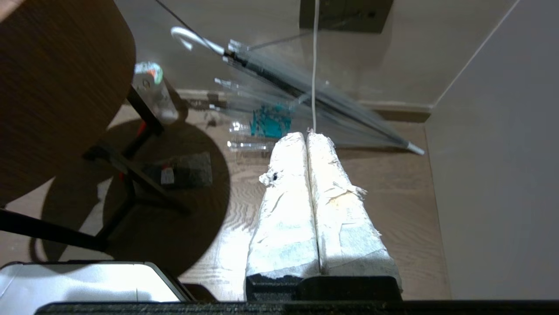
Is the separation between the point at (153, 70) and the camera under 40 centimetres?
nope
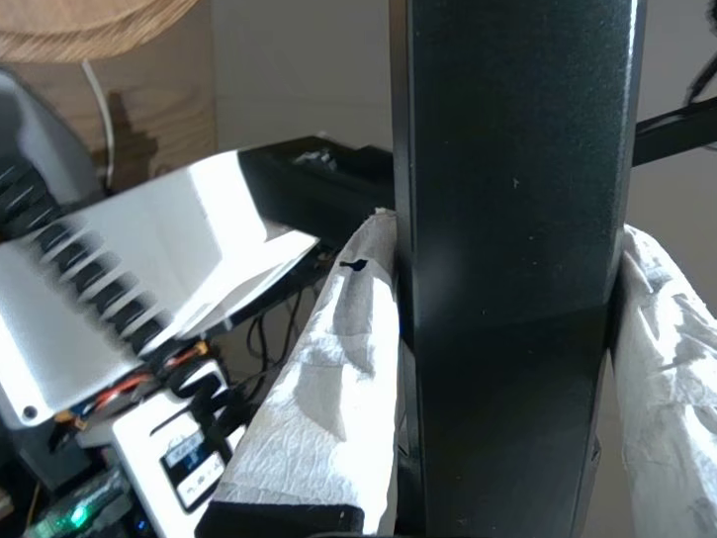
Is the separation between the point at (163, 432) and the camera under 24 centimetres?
nope
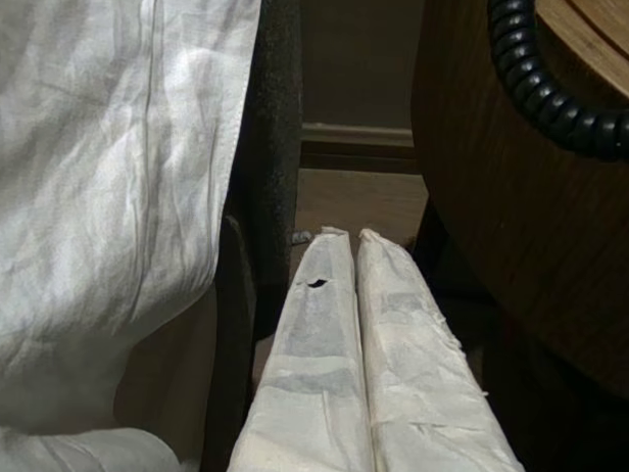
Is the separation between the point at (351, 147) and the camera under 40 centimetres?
nope
